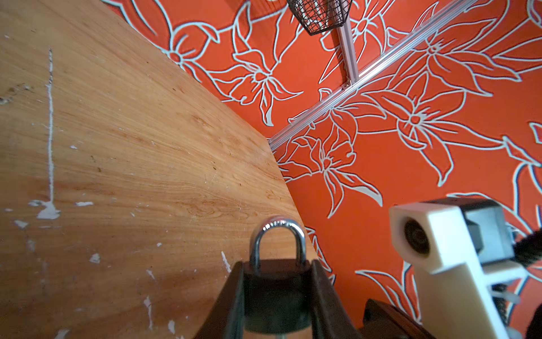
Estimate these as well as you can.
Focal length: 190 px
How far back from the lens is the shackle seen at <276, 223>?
8.6 centimetres from the camera.
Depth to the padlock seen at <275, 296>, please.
Maybe 7.4 centimetres.
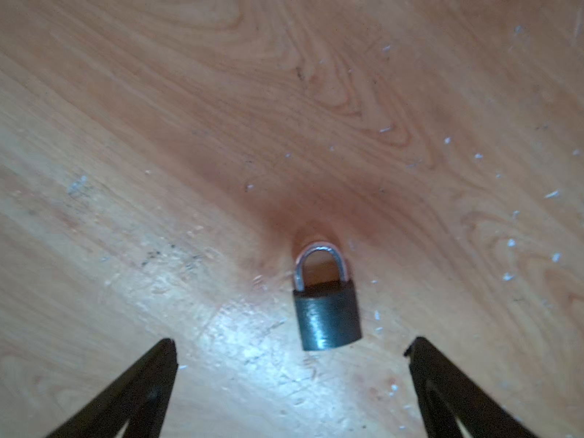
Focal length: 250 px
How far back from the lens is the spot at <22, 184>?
12.4 centimetres from the camera.
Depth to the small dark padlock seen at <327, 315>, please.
Maybe 12.3 centimetres.
